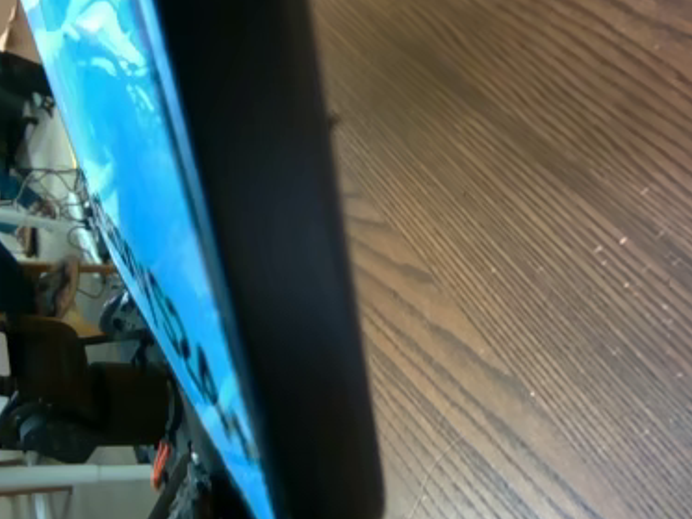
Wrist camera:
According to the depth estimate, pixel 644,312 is 274mm from the camera.
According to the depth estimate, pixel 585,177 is 302mm from the camera.
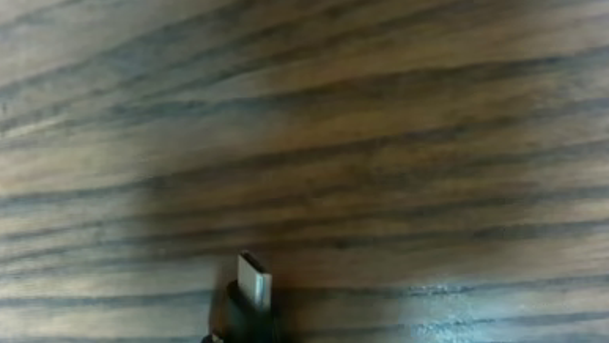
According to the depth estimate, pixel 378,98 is 79mm from the camera.
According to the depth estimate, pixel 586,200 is 81mm from the camera.
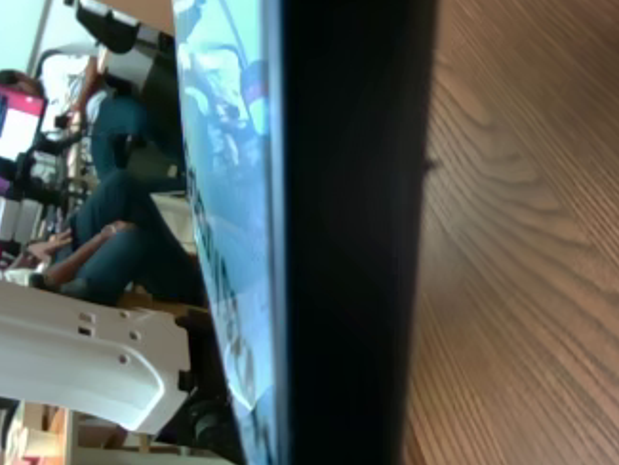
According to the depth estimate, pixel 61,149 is 2620mm from the camera.
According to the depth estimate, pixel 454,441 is 395mm from the camera.
